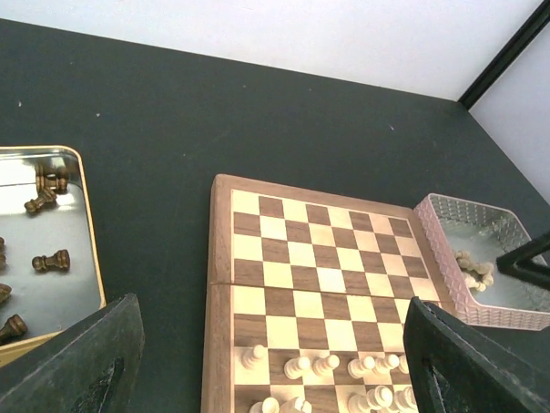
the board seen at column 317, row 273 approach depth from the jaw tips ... 0.238 m
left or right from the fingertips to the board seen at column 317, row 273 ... right
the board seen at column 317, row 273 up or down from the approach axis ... down
